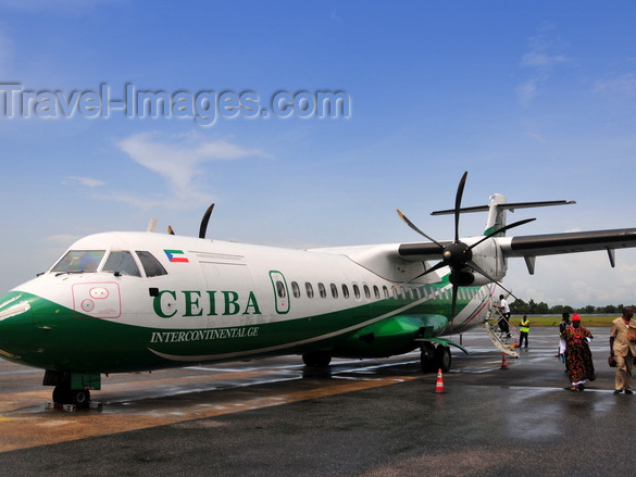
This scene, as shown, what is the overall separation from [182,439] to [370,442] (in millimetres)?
2543

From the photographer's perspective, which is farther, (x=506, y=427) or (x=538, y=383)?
(x=538, y=383)

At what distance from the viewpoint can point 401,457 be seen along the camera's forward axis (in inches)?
273

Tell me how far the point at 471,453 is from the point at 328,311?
7672 millimetres

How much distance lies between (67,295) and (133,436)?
2580mm

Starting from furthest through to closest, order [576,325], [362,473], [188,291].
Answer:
[576,325]
[188,291]
[362,473]

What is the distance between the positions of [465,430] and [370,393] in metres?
4.19

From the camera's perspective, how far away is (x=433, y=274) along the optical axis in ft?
64.5

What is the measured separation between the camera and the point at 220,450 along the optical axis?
7.37 m

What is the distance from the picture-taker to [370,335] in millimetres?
16040

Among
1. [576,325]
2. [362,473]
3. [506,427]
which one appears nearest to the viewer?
[362,473]

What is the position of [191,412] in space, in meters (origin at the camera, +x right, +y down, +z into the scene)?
(-2.18, 3.02, 10.21)

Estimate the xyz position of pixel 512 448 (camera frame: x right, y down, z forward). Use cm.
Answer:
(243, 262, 740)

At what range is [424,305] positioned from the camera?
1876 centimetres

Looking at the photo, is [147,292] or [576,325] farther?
[576,325]

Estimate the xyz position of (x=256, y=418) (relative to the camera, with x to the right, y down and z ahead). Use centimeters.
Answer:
(-100, 292, 955)

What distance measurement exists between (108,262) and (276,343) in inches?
172

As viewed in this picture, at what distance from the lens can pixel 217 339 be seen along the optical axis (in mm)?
11244

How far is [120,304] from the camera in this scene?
975 cm

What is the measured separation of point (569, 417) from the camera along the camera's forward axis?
944cm

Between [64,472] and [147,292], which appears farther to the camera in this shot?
[147,292]

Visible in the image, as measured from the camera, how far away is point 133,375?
16.4 m

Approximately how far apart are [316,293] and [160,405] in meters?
4.73
